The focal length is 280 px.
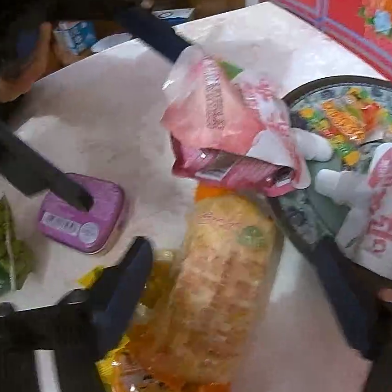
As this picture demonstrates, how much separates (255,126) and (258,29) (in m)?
0.234

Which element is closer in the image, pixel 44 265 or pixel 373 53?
pixel 44 265

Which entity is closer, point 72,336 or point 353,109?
point 72,336

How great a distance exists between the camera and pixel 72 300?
0.075 meters

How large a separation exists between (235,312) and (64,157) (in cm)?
17.8

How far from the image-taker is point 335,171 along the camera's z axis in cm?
15.1

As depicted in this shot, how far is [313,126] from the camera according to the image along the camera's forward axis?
0.167 meters

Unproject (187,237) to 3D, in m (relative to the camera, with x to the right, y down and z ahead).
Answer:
(-0.004, 0.021, 0.138)

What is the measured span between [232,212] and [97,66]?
0.812 ft

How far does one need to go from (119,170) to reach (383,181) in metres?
0.168

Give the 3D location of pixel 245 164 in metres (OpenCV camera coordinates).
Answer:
(0.020, -0.013, 0.113)

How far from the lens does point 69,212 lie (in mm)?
162

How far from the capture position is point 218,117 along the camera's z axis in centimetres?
10.9

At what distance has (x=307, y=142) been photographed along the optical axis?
0.152 meters

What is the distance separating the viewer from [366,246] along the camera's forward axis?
108mm

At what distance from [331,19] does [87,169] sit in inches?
12.19

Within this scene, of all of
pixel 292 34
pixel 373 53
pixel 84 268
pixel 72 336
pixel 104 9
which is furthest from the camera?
pixel 292 34

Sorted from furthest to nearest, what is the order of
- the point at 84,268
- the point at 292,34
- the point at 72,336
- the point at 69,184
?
the point at 292,34 > the point at 84,268 > the point at 69,184 > the point at 72,336

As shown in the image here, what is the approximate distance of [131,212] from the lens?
175mm

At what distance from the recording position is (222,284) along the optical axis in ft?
0.376

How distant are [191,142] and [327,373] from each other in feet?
0.421

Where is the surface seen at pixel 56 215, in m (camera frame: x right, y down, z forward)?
(-0.090, 0.014, 0.163)
